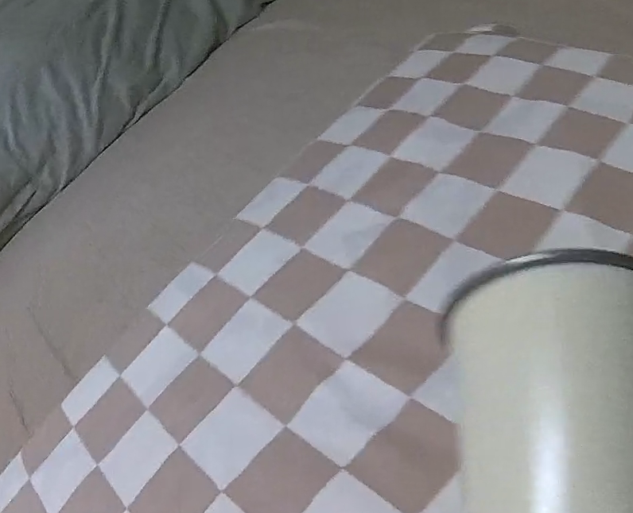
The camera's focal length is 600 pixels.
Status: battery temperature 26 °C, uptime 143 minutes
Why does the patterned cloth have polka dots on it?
It has checks, not polka dots.

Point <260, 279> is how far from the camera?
31.4 centimeters.

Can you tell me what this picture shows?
A checkered cloth lies on a plain beige fabric surface, with a greyish-green cushion or pillow at the upper left and a cream-colored rounded object with a dark rim at the lower right.

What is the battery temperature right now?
The battery temperature is 26 °C.

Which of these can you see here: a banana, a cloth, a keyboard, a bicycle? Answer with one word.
Cloth

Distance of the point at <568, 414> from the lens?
12.2 centimeters.

